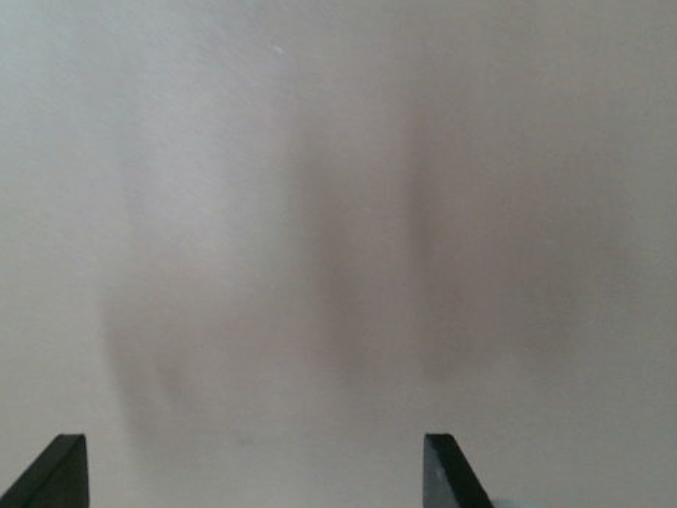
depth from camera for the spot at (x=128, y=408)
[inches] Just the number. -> 7.4
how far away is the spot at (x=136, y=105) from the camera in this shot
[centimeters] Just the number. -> 17.0
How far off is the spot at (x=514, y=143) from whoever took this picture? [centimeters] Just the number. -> 17.8
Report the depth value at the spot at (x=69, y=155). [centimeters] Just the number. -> 17.2
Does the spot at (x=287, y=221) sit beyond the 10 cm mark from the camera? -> yes
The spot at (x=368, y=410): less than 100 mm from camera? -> no
